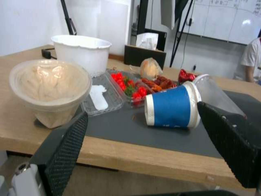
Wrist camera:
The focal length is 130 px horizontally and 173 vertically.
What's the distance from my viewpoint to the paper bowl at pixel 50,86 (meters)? 0.328
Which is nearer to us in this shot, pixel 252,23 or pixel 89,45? pixel 89,45
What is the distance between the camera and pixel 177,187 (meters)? 1.092
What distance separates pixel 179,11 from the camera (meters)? 1.232
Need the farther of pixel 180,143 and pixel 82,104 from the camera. pixel 82,104
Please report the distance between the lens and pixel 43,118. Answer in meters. 0.232
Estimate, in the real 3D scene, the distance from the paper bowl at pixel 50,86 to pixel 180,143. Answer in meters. 0.325
